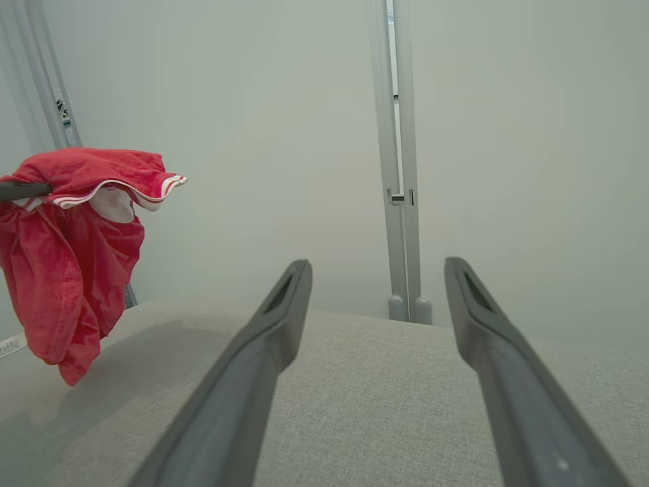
How far is pixel [303, 407] from me, looking through this camera?
33.7 cm

How far is pixel [118, 49] from me, looking through this camera?
97.7 cm

How far is pixel [584, 444] from me, looking through this camera?
5.1 cm

How far is pixel [99, 446] from me, looking through this camera?
34.0 cm

How far is pixel [397, 328] from me, looking through this camera?
46.9 cm

How far is pixel [266, 166] from me, looking through this camera?
86.9 cm

